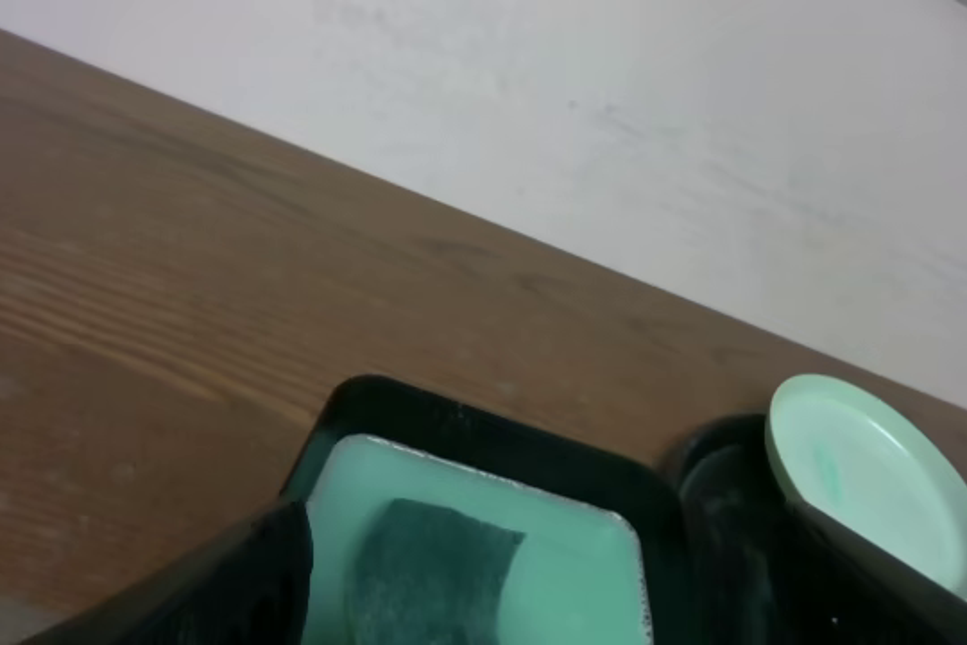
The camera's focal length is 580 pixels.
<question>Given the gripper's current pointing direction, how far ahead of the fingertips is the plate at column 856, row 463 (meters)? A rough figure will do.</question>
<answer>0.29 m</answer>
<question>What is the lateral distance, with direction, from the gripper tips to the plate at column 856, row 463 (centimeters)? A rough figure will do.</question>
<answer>25 cm to the right</answer>
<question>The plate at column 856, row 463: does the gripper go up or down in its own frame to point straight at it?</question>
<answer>down</answer>
